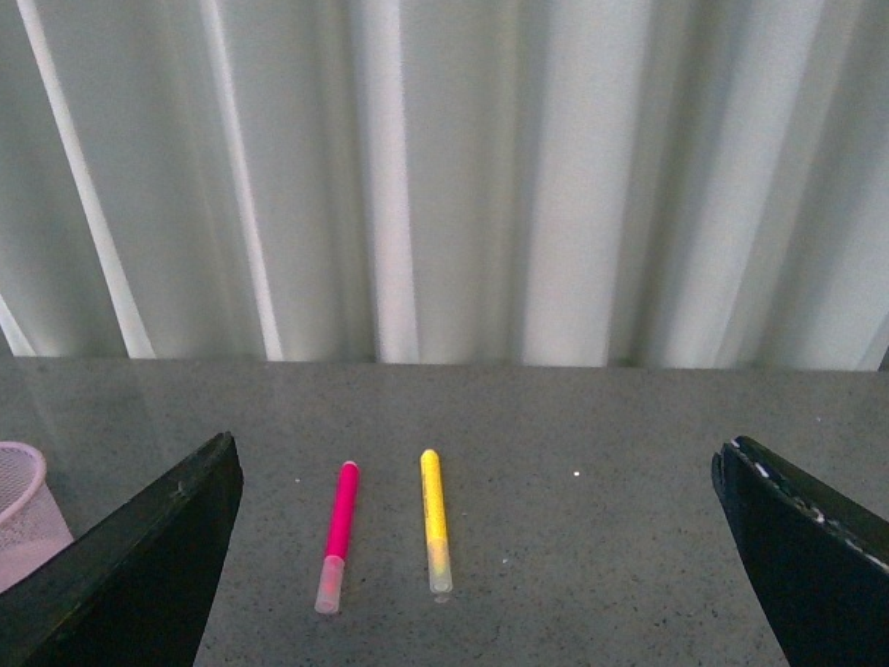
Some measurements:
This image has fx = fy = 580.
**Say the move that gets the fingers lined up with the pink pen.
A. left 7.0 centimeters; up 28.1 centimeters B. left 7.0 centimeters; down 28.1 centimeters C. right 7.0 centimeters; up 28.1 centimeters D. right 7.0 centimeters; down 28.1 centimeters**
B.

**how far till the fingertips are even with the pink pen
A. 49.2 centimeters B. 21.6 centimeters C. 14.3 centimeters D. 32.6 centimeters**
B.

**What is the depth value of the yellow marker?
A. 20.9 centimeters B. 44.4 centimeters C. 199.4 centimeters D. 94.1 centimeters**
B.

**Check the wrist cam and decide if the hand goes up or down to aim at the yellow marker.
A. up B. down**
B.

